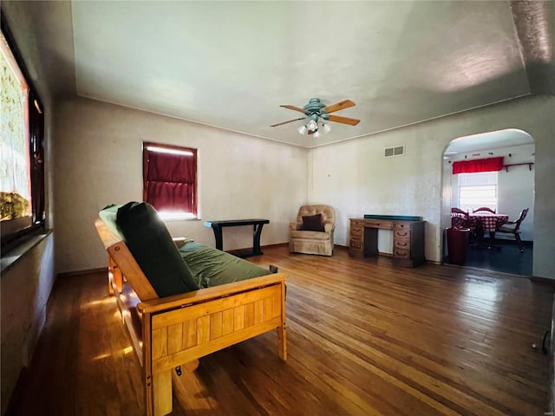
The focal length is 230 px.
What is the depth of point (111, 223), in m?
1.31
